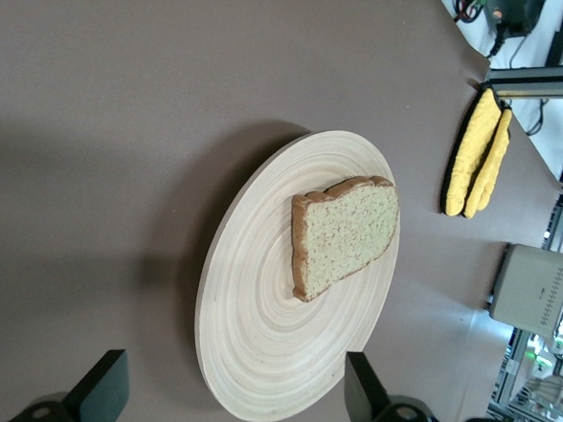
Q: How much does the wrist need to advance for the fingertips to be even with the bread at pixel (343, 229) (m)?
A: Around 0.230 m to go.
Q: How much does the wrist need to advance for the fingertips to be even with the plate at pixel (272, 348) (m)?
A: Around 0.220 m to go.
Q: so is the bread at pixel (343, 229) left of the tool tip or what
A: No.
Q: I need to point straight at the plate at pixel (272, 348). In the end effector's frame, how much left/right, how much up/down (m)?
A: Move the gripper 0.023 m right and 0.078 m down.
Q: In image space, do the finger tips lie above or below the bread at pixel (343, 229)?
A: The finger tips appear below the bread at pixel (343, 229) in the photo.
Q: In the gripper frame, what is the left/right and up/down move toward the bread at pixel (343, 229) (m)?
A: Shift 0.097 m right and 0.047 m up.
